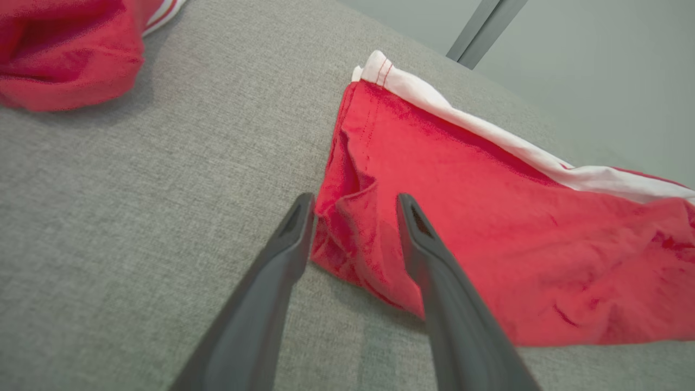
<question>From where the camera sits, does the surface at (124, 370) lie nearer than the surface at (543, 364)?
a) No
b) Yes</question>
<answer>b) Yes</answer>
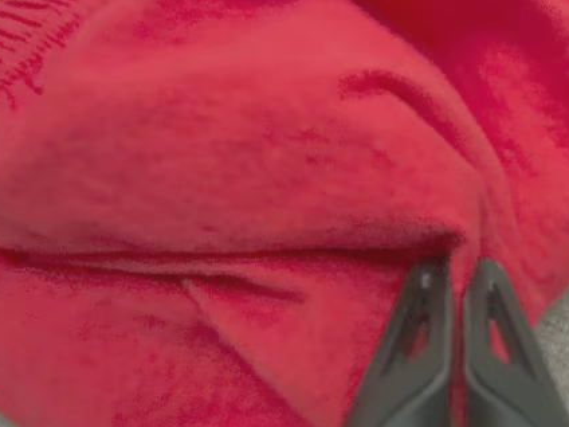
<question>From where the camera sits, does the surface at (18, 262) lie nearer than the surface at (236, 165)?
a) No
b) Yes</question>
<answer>a) No</answer>
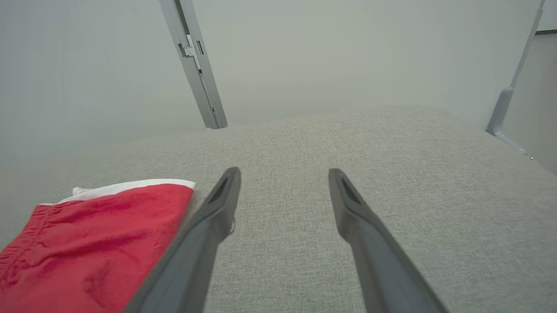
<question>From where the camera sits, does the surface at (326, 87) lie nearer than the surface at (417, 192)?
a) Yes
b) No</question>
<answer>b) No</answer>
